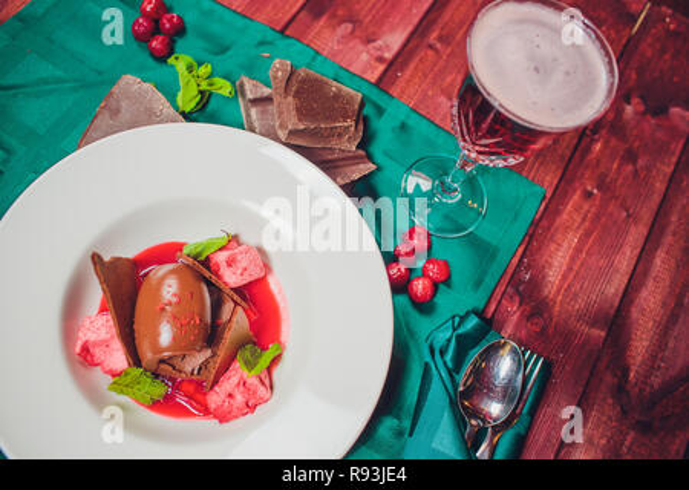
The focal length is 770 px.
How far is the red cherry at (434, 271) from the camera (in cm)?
59.3
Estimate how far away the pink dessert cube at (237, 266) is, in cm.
56.6
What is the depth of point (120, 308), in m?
0.551
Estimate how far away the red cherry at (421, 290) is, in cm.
58.8
